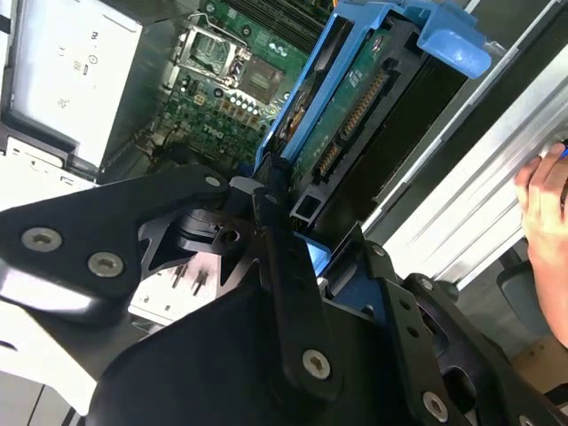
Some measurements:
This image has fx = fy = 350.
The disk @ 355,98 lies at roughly 0.111 m from the camera.
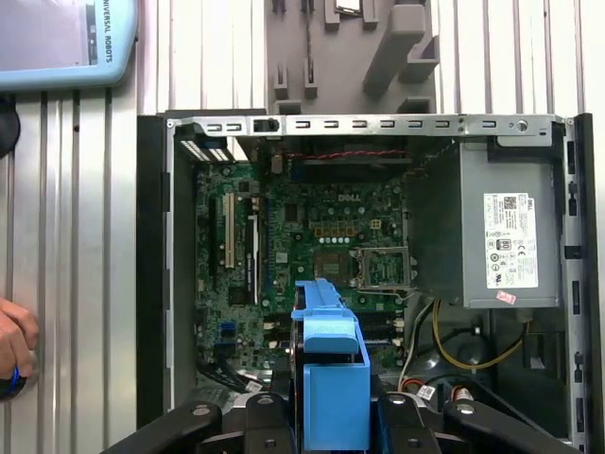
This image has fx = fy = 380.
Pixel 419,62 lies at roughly 0.430 m from the camera.
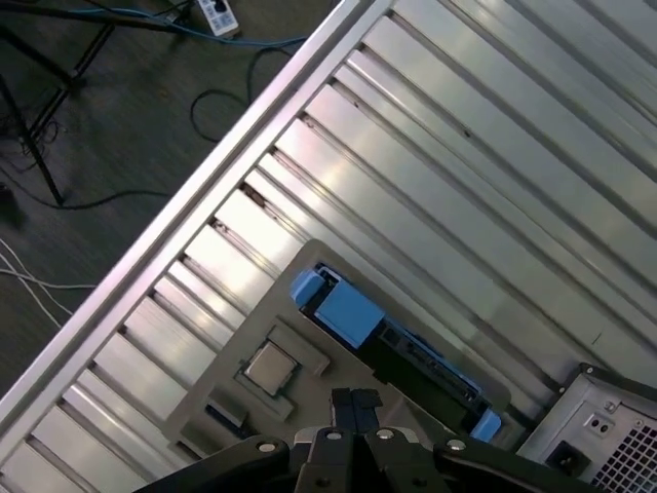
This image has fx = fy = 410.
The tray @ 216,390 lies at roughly 0.329 m from the camera.
